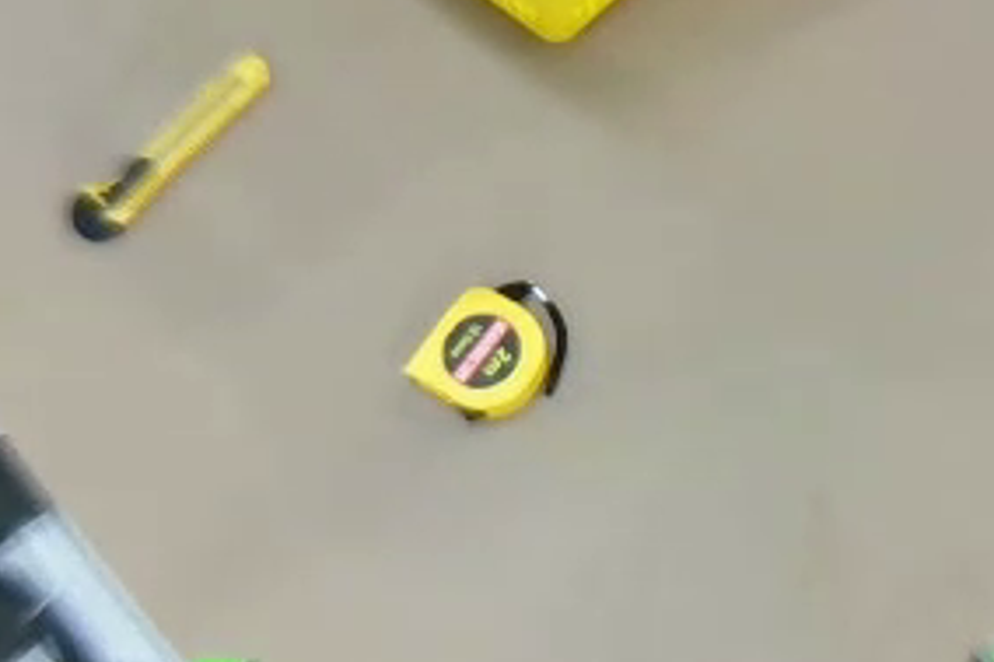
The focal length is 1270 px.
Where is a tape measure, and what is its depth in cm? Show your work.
Position in the image: (491, 352)
Edges: (455, 408), (543, 295)
Apparent size = √((543 − 455)² + (408 − 295)²) = 143 px
Actual size ≈ 7.2 cm
Depth = focal length × actual size / apparent size = 1270 × 7.2 / 143 = 63.9 cm
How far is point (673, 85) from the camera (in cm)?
69.2
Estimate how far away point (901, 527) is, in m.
0.59
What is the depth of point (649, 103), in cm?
68.9
